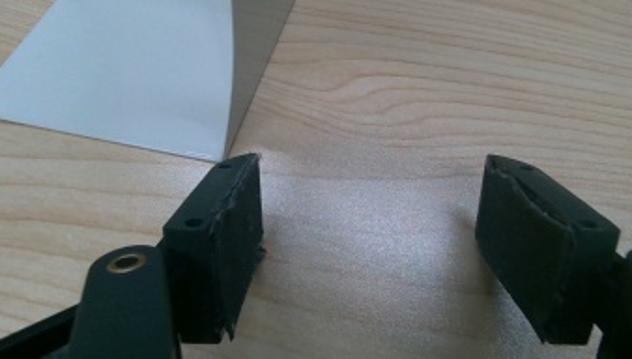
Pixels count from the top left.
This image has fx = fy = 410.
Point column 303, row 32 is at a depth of 5.7 inches.
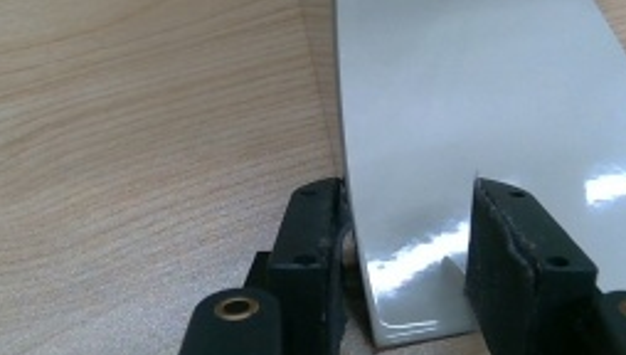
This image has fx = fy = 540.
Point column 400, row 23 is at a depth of 6.0 inches.
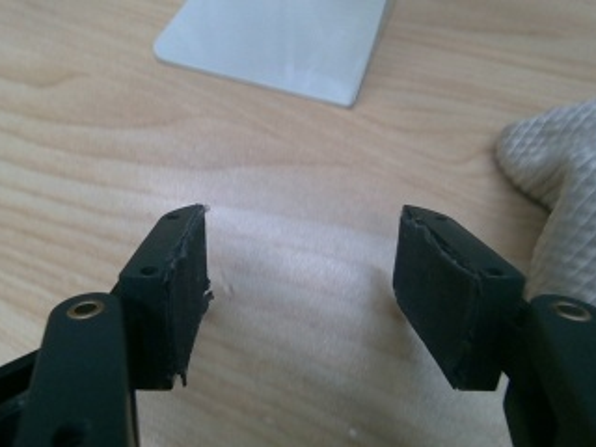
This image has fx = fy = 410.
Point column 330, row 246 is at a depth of 4.7 inches.
